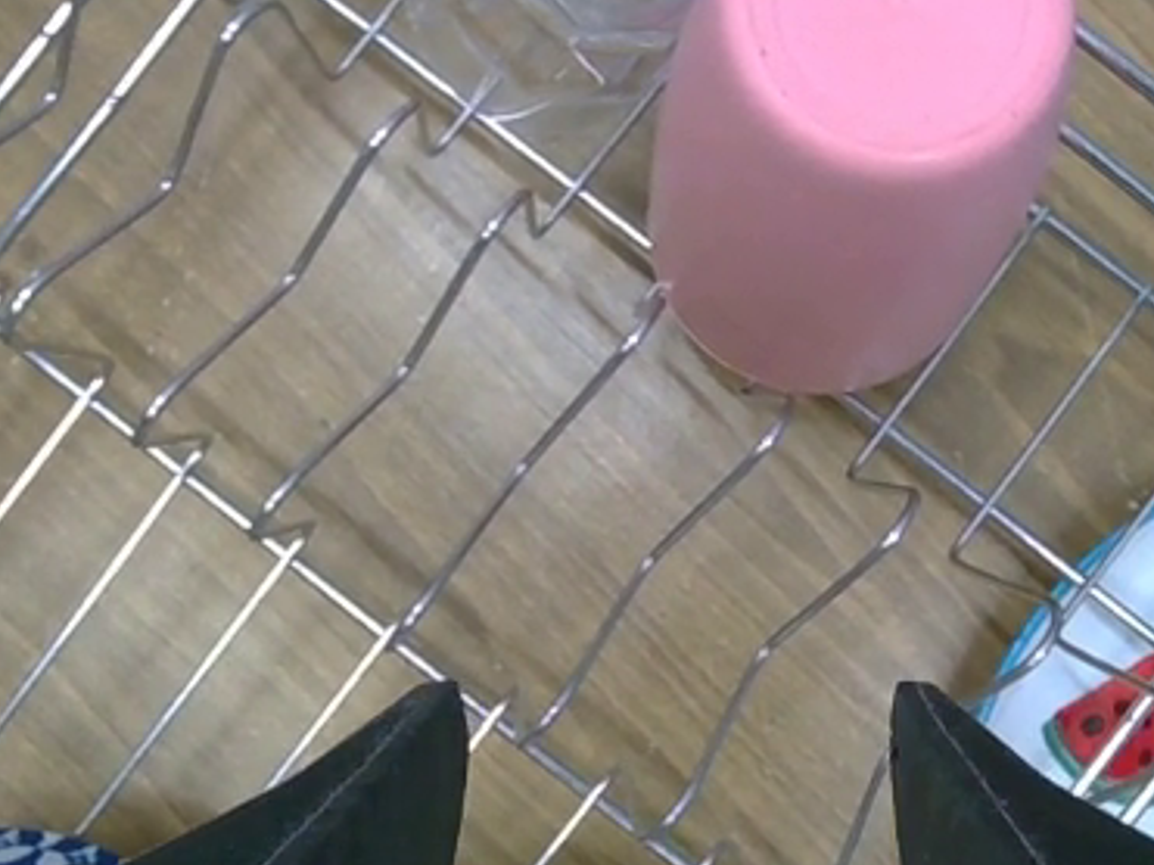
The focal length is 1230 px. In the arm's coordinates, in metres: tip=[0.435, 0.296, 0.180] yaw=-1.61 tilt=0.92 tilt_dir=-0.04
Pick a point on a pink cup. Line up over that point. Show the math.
Pink cup: pixel (863, 110)
Going straight down, the gripper lands at: (699, 661)
Error right in the picture ≈ 0.028 m
Error up in the picture ≈ 0.084 m
Picture right, in the arm's axes = (cos(yaw), sin(yaw)) = (cos(-1.61), sin(-1.61)) = (-0.039, -0.999)
Picture up, in the arm's axes = (-sin(yaw), cos(yaw)) = (0.999, -0.039)
Move = error right × picture right + error up × picture up = 0.028 × (-0.039, -0.999) + 0.084 × (0.999, -0.039) = (0.083, -0.031) m
New position = tip + move = (0.435, 0.296) + (0.083, -0.031) = (0.518, 0.265) m
Distance to move = √(0.083² + (-0.031)²) = 0.089 m
Lined up already (within 0.02 m)? 0.089 ≥ 0.02, so no
